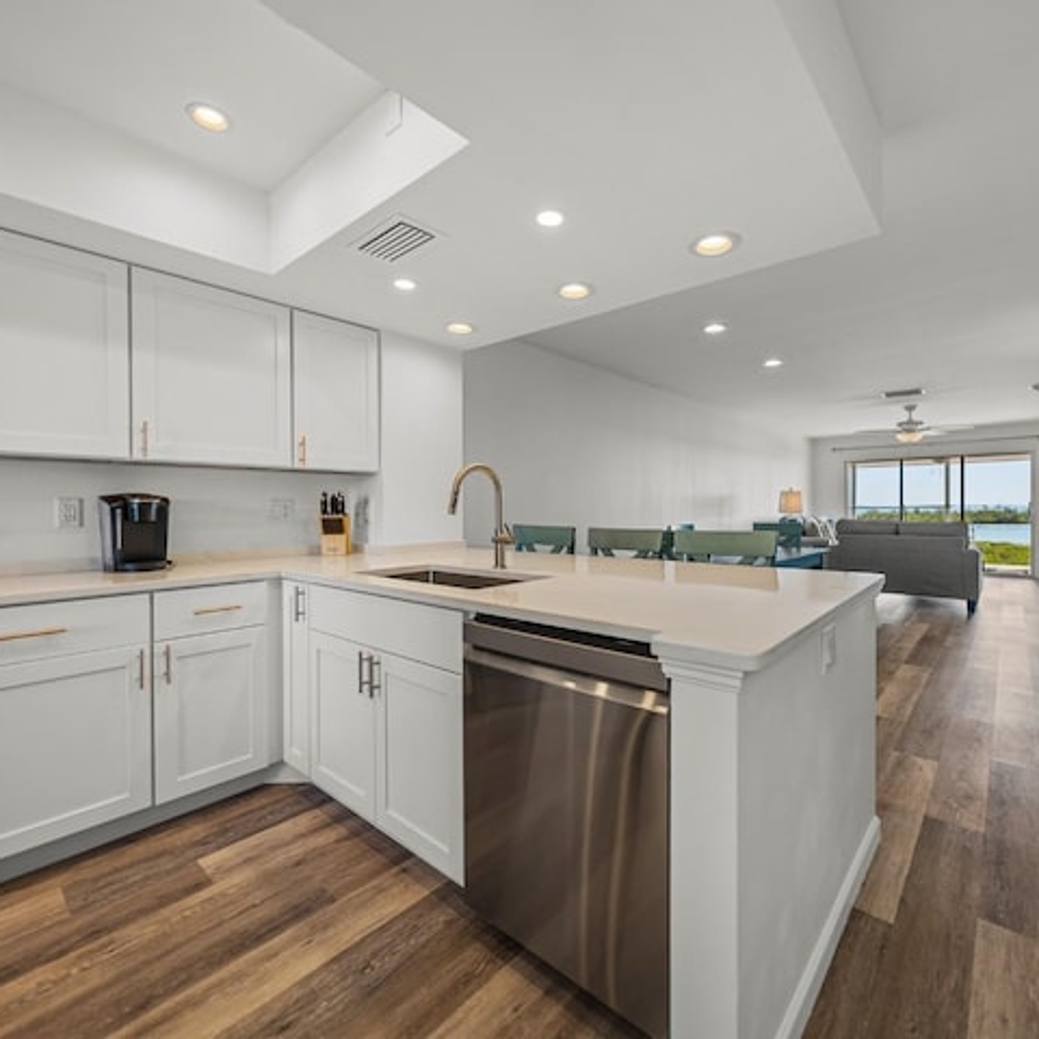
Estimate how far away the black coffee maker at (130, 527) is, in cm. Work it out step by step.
Edge pixels: (134, 492), (134, 571)
Physical span ≈ 31.8 cm
Span in the image = 571 - 492 = 79 px
Focal length ≈ 570 px
Distance = focal length × physical span / span in the image = 570 × 31.8 / 79 = 229.4 cm
